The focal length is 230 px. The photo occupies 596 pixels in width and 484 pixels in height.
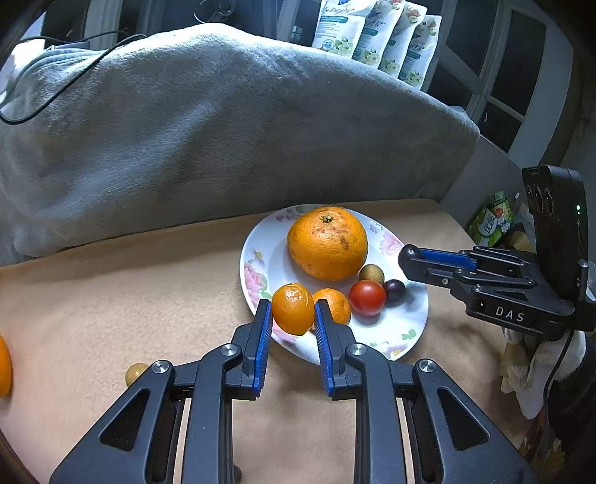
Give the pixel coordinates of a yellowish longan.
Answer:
(134,373)

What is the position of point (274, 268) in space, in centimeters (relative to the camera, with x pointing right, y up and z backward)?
(-1.7, -1.9, -20.1)

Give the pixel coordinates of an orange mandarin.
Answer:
(3,366)

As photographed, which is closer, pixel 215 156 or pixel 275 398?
pixel 275 398

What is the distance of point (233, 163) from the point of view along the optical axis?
17.4 centimetres

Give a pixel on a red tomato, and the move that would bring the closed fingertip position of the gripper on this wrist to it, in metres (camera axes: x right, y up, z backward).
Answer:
(367, 296), offset (0.062, -0.007, -0.052)

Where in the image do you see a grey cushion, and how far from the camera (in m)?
(223, 130), 0.150 m

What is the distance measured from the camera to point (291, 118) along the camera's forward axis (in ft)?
0.555

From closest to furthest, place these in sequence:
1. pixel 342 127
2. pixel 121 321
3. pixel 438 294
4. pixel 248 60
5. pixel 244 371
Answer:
pixel 244 371, pixel 248 60, pixel 121 321, pixel 342 127, pixel 438 294

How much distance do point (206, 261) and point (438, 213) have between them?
0.390 metres

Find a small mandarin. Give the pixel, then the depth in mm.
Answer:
[292, 314], 114 mm

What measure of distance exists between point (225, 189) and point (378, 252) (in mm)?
169

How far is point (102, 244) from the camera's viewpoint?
168 millimetres

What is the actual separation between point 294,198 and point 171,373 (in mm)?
208

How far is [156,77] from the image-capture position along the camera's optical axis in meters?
0.106

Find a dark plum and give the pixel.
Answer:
[394,289]

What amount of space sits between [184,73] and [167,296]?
0.178m

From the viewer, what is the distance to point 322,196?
0.259 metres

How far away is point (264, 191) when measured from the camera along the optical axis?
213mm

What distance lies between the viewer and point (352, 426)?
0.425 feet

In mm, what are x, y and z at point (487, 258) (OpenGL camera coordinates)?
(172, -10, -150)

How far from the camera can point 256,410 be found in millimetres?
130

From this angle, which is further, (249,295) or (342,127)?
(342,127)
